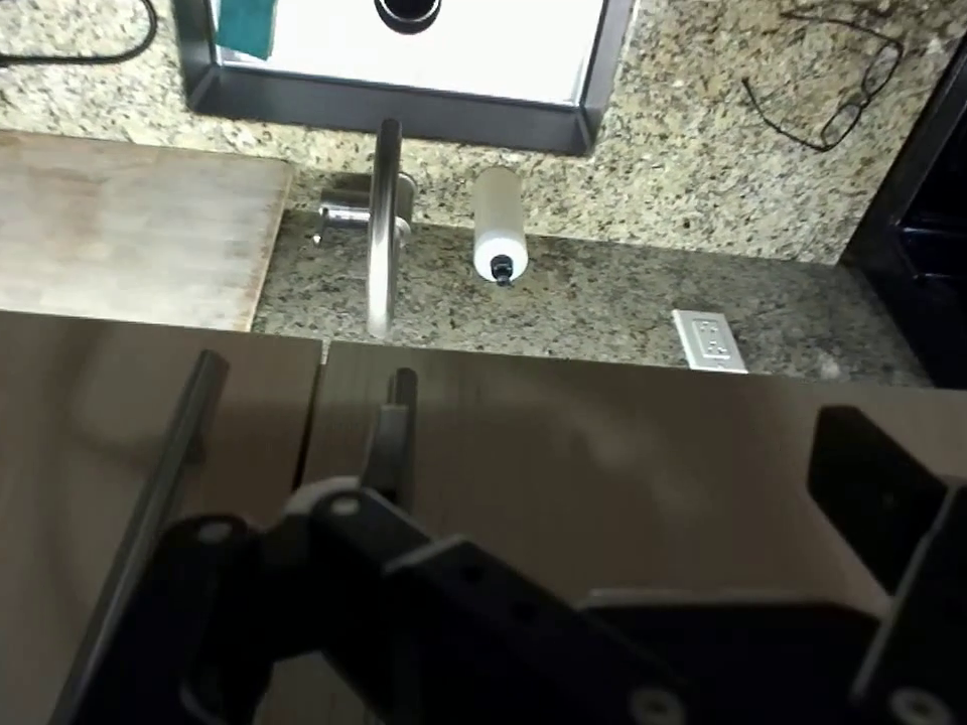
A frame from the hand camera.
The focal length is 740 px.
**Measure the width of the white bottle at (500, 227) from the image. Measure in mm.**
The real-world width of the white bottle at (500, 227) is close to 60mm.

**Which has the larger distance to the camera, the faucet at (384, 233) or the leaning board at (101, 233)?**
Of the faucet at (384, 233) and the leaning board at (101, 233), the one sitting further away is the leaning board.

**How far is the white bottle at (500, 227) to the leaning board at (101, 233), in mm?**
Measured in 3D, the distance from the white bottle at (500, 227) to the leaning board at (101, 233) is 452mm.

